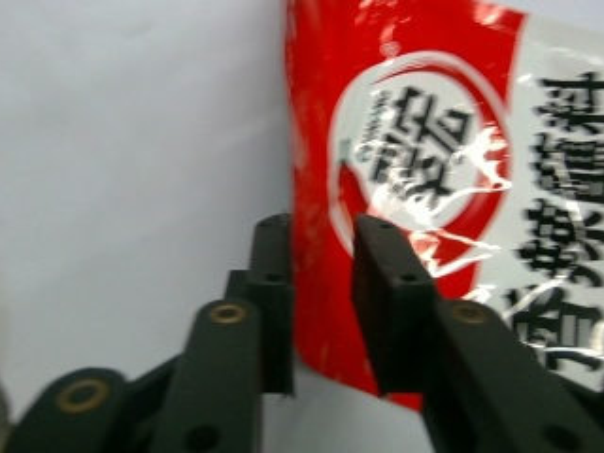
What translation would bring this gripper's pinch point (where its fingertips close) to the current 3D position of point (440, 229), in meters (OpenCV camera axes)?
(0.041, -0.007, 0.020)

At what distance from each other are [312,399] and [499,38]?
15.0cm

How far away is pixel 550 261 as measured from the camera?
0.133 metres

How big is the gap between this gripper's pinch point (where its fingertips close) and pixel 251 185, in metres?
0.036

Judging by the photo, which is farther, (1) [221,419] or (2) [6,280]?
(2) [6,280]

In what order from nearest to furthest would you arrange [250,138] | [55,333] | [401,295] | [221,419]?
1. [221,419]
2. [401,295]
3. [55,333]
4. [250,138]

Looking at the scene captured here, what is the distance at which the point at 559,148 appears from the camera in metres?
0.149

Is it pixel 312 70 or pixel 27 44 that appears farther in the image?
pixel 27 44

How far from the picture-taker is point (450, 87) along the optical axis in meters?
0.151

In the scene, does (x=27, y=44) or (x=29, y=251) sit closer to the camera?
(x=29, y=251)

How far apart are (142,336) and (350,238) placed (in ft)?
0.214

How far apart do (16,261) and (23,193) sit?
22 mm

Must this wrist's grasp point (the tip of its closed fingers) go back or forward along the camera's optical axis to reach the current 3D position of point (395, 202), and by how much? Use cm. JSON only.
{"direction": "forward", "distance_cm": 2.0}

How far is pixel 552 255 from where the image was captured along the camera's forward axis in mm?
134

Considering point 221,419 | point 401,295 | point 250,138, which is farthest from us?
point 250,138

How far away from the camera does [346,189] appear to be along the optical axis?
131mm

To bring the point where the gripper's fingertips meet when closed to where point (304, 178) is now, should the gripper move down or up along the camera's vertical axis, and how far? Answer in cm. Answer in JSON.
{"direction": "up", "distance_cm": 2.0}

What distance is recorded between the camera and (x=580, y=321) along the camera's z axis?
12.6cm

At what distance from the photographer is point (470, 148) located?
0.143 m

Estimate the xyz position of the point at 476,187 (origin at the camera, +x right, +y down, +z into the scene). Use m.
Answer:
(0.058, -0.013, 0.139)

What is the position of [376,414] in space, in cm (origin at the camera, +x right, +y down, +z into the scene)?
(2.1, 5.3, 11.6)

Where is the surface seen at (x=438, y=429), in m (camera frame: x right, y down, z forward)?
(0.023, 0.034, 0.069)

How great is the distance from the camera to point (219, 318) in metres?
0.070

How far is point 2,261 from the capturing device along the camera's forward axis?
0.117m

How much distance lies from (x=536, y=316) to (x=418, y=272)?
0.235 ft

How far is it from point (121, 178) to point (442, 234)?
10.5 cm

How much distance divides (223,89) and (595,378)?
0.147 meters
